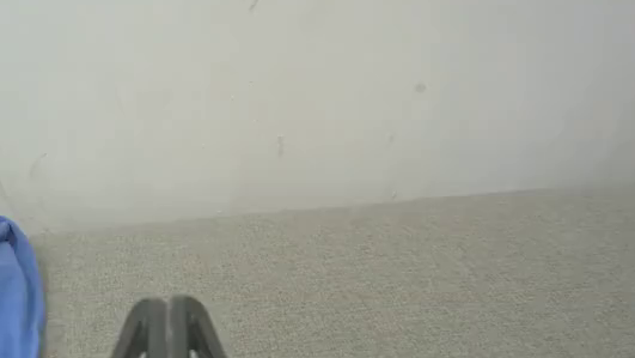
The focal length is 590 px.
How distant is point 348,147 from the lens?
1.936 ft

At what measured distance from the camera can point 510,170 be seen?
25.89 inches

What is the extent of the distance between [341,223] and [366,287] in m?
0.087

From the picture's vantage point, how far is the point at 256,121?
54.9 centimetres

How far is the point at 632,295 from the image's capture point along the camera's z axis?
1.199ft

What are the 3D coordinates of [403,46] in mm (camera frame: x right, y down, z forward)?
(72, -115, 554)

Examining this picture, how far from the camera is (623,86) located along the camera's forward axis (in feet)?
2.110

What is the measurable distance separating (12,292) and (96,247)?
84 mm

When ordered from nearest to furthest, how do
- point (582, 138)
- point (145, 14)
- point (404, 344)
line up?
point (404, 344), point (145, 14), point (582, 138)

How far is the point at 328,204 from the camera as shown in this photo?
2.016ft

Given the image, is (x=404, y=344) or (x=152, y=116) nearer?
(x=404, y=344)

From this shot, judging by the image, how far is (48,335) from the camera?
290 millimetres

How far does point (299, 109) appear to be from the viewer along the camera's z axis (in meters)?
0.555

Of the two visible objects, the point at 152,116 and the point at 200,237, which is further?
the point at 152,116

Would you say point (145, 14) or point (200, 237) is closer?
point (200, 237)

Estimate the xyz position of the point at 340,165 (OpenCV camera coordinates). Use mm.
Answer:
(20, -11, 598)

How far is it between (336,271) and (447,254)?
0.076 m

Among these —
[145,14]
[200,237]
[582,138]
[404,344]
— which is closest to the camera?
[404,344]

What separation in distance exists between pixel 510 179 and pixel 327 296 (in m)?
0.379

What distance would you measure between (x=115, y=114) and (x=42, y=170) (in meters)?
0.090

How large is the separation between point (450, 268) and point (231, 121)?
0.824 feet

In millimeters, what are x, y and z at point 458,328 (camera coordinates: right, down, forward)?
(72, 79, 323)

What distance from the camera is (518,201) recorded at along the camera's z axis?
48.5 centimetres
